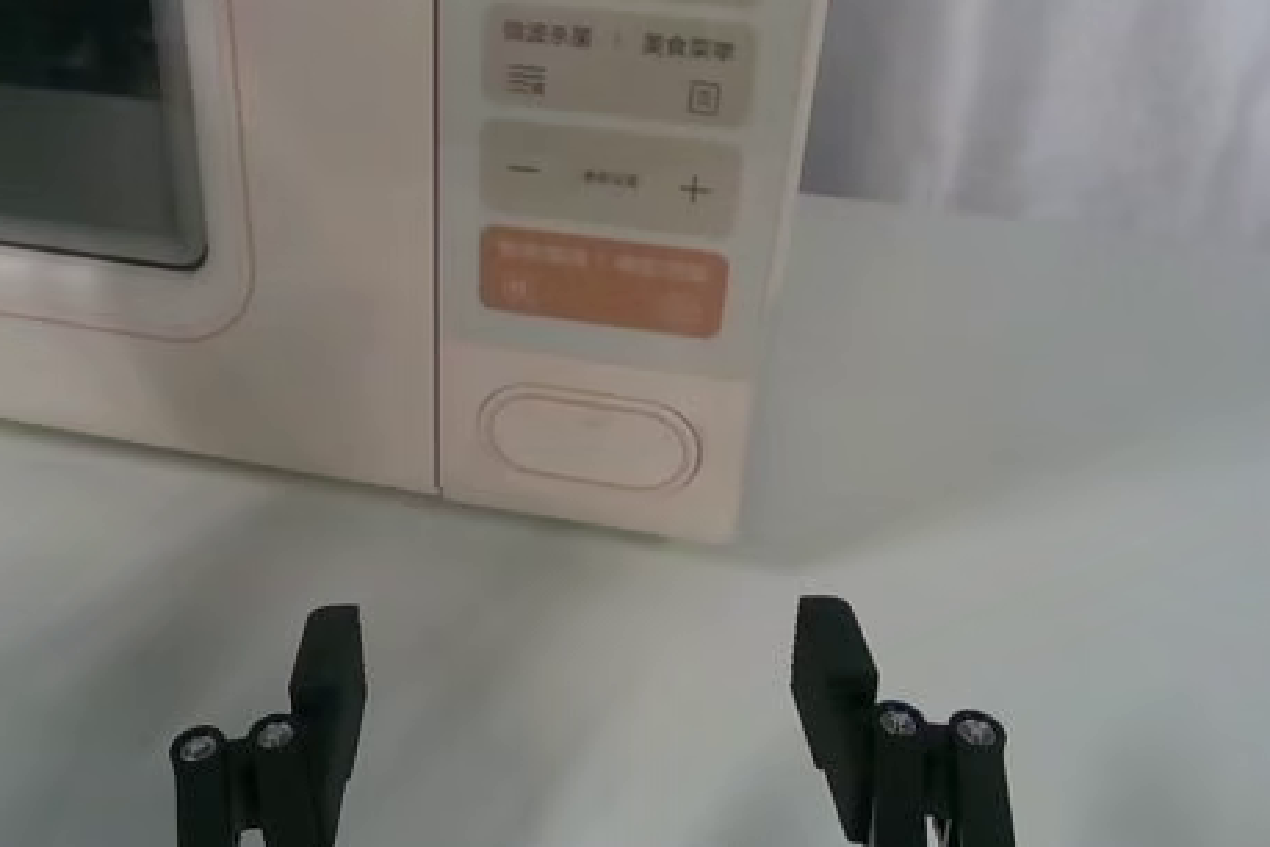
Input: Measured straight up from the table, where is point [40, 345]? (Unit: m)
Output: 0.041
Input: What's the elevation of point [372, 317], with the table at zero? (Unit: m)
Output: 0.068
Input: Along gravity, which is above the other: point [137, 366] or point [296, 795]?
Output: point [296, 795]
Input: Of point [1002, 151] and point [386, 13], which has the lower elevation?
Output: point [1002, 151]
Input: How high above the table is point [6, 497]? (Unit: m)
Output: 0.000
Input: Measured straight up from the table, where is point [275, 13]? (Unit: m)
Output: 0.144
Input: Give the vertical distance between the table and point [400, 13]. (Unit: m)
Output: 0.147
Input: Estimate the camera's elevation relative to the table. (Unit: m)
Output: 0.214
